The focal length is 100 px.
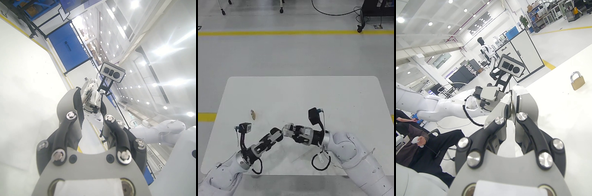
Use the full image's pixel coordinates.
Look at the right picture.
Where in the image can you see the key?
(511,109)

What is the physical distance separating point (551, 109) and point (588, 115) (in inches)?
4.52

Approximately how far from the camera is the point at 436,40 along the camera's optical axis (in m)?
5.726

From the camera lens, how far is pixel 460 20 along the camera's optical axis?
5595mm

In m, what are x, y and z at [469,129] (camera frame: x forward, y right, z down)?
(2.399, -0.573, 0.743)

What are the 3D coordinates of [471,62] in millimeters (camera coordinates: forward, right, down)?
(5227, -1159, -1891)

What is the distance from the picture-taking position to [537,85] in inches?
19.35

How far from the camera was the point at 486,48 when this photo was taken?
3.481 m

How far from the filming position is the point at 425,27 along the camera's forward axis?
14.749 ft

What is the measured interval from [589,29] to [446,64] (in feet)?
22.066

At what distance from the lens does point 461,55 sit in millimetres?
5989

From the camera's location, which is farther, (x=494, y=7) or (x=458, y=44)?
(x=458, y=44)

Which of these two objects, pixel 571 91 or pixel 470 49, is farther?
pixel 470 49

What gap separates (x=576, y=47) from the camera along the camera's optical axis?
1.672 metres

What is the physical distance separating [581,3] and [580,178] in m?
4.982

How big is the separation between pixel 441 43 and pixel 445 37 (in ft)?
1.376

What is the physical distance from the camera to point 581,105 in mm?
257

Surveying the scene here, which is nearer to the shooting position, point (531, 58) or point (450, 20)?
point (531, 58)
